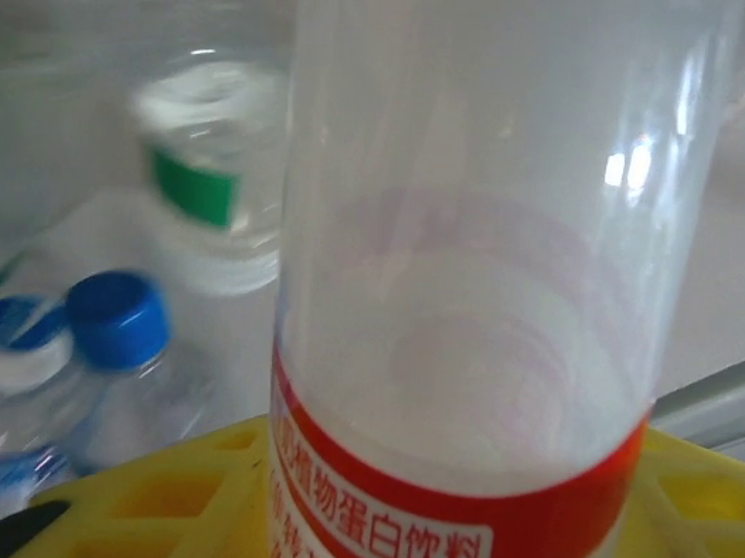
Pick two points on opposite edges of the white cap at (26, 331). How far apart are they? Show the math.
Real size ≈ 3.3 cm
Edges: (26, 295), (26, 390)
Size in pixels = 390 − 295 = 95 px
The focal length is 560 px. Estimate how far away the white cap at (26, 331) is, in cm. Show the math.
Distance = focal length × real size ÷ size in pixels = 560 × 3.3 ÷ 95 = 19.5 cm
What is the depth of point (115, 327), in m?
0.171
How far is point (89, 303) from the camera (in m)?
0.175
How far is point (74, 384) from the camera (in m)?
0.198
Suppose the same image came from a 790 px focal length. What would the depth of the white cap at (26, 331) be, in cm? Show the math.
Distance = focal length × real size ÷ size in pixels = 790 × 3.3 ÷ 95 = 27.4 cm
